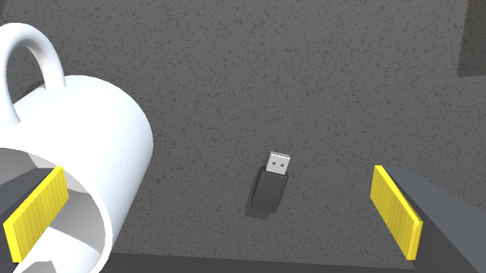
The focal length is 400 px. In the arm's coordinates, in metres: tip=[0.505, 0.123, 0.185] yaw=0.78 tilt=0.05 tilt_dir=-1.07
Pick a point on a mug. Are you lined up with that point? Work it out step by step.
Mug: at (76, 141)
Going straight down, the gripper lands at: (231, 67)
Gap right in the image ≈ -0.064 m
Gap up in the image ≈ -0.014 m
Image right, in the arm's axes = (cos(yaw), sin(yaw)) = (cos(0.78), sin(0.78)) = (0.711, 0.703)
Image up, in the arm's axes = (-sin(yaw), cos(yaw)) = (-0.703, 0.711)
Move = gap right × image right + gap up × image up = -0.064 × (0.711, 0.703) + (-0.014) × (-0.703, 0.711) = (-0.036, -0.055) m
New position = tip + move = (0.505, 0.123) + (-0.036, -0.055) = (0.469, 0.068) m
Length of the move = √((-0.036)² + (-0.055)²) = 0.066 m
Lined up (within 0.02 m)? 0.066 ≥ 0.02, so no
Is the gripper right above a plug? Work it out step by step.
Plug: at (270, 183)
Going straight down, the gripper lands at: (231, 67)
Gap right in the image ≈ 0.024 m
Gap up in the image ≈ -0.072 m
Image right, in the arm's axes = (cos(yaw), sin(yaw)) = (cos(0.78), sin(0.78)) = (0.711, 0.703)
Image up, in the arm's axes = (-sin(yaw), cos(yaw)) = (-0.703, 0.711)
Move = gap right × image right + gap up × image up = 0.024 × (0.711, 0.703) + (-0.072) × (-0.703, 0.711) = (0.068, -0.034) m
New position = tip + move = (0.505, 0.123) + (0.068, -0.034) = (0.573, 0.089) m
Length of the move = √(0.068² + (-0.034)²) = 0.076 m
Lined up (within 0.02 m)? 0.076 ≥ 0.02, so no
